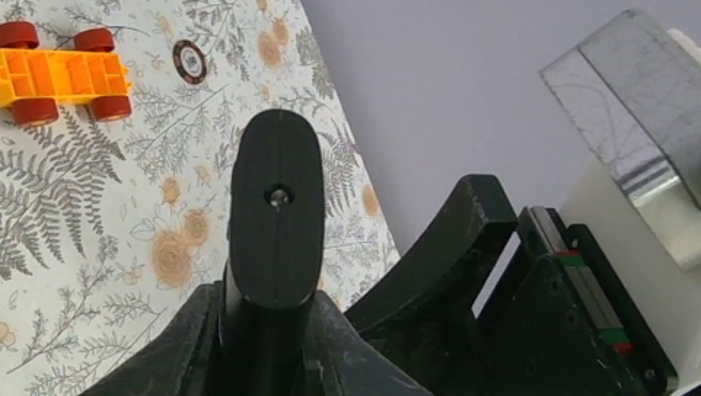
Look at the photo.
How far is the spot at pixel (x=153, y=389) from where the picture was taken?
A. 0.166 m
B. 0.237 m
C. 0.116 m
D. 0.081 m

D. 0.081 m

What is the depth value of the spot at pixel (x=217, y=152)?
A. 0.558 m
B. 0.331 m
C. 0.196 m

A. 0.558 m

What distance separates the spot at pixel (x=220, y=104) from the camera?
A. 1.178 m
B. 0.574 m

B. 0.574 m

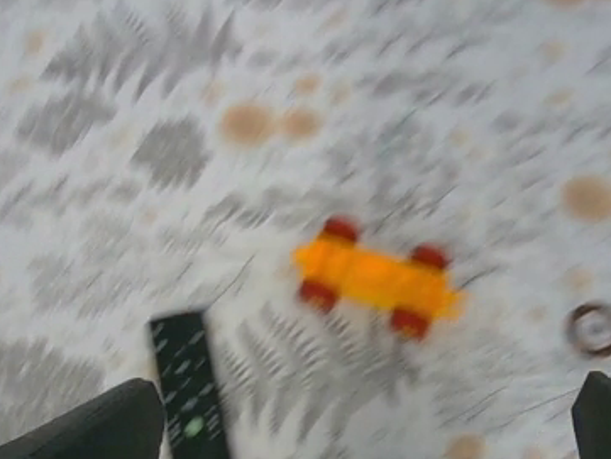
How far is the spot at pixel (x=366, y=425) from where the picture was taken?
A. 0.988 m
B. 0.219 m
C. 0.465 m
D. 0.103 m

C. 0.465 m

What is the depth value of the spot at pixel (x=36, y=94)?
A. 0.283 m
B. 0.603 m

B. 0.603 m

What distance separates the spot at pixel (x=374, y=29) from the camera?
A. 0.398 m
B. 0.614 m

B. 0.614 m

